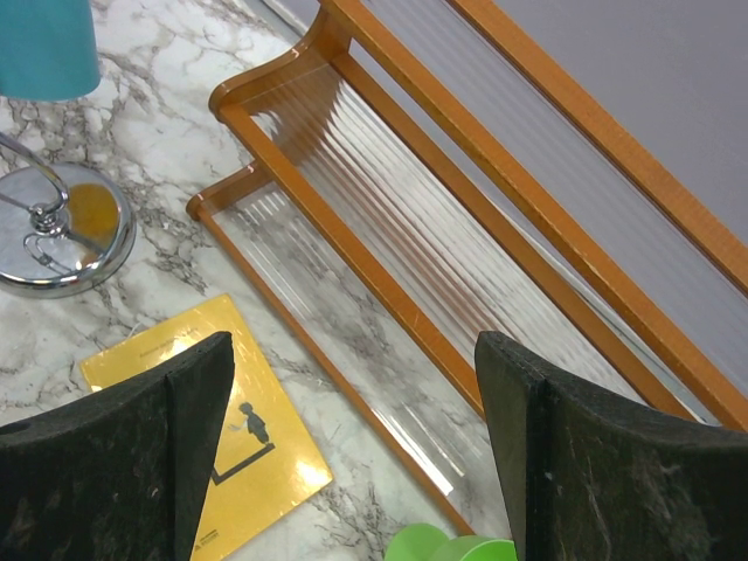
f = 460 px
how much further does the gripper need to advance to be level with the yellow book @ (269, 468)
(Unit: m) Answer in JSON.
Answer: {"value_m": 0.06}
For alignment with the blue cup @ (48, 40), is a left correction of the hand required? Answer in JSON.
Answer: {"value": true}
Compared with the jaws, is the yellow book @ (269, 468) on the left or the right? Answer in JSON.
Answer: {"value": "left"}
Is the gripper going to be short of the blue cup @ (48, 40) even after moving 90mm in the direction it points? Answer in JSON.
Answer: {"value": true}
